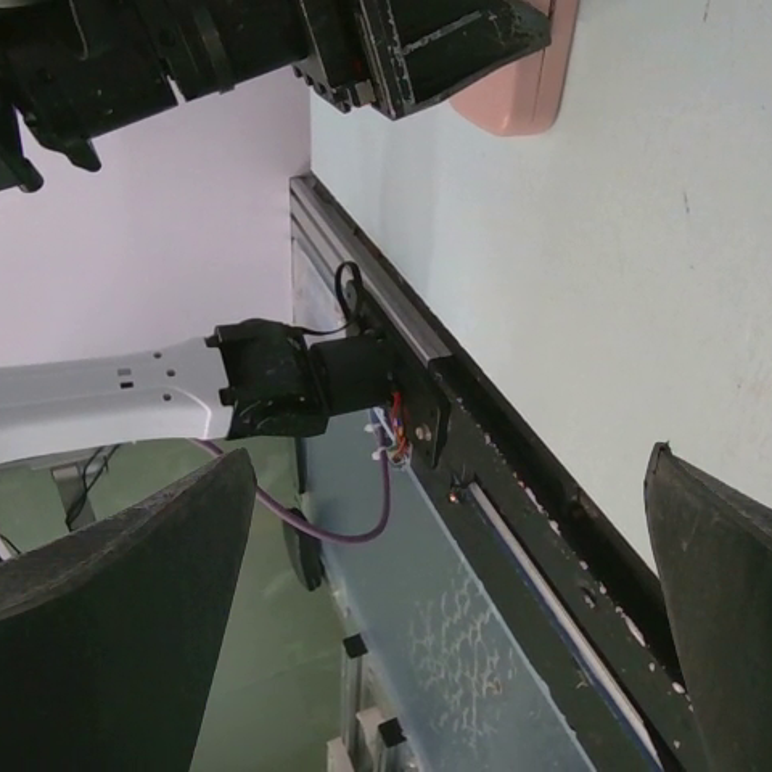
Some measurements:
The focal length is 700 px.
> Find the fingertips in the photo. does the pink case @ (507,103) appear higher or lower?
In the photo, the pink case @ (507,103) appears higher than the fingertips.
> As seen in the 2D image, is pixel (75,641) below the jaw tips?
Yes.
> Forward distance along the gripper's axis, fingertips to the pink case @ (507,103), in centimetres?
About 22.3cm.
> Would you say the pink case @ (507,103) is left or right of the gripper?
The pink case @ (507,103)? right.
